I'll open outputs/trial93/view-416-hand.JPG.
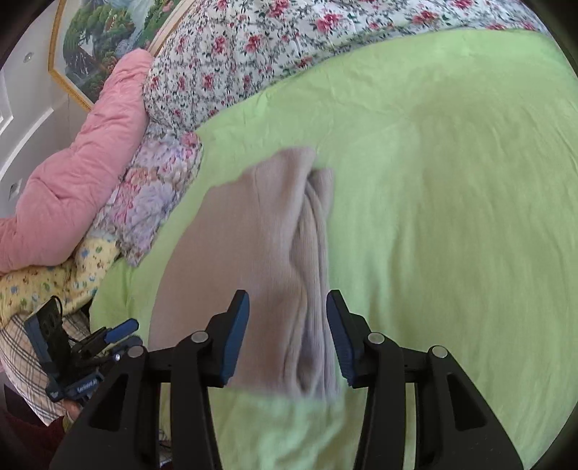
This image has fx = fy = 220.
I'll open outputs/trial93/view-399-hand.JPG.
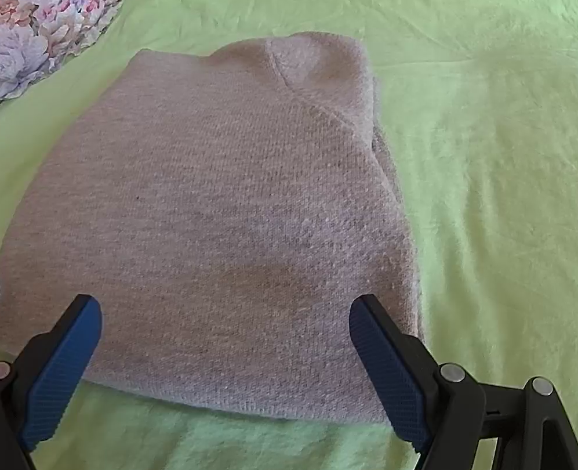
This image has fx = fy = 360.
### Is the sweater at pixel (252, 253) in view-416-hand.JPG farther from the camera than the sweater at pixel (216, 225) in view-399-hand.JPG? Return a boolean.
true

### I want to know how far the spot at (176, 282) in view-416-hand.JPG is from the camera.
0.238 meters

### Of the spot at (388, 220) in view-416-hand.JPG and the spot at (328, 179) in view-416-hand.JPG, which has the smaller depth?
the spot at (388, 220) in view-416-hand.JPG

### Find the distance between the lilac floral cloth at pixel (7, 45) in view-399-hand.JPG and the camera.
0.379 meters

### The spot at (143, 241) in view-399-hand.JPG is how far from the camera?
0.154 meters

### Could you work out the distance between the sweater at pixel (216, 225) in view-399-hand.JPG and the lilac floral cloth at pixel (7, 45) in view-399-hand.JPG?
0.552 meters

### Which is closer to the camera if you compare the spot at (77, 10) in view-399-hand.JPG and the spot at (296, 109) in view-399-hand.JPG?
the spot at (296, 109) in view-399-hand.JPG

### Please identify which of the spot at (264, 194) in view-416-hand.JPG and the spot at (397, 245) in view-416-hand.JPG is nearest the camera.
the spot at (397, 245) in view-416-hand.JPG

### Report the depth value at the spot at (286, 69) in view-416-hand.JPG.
0.383 meters

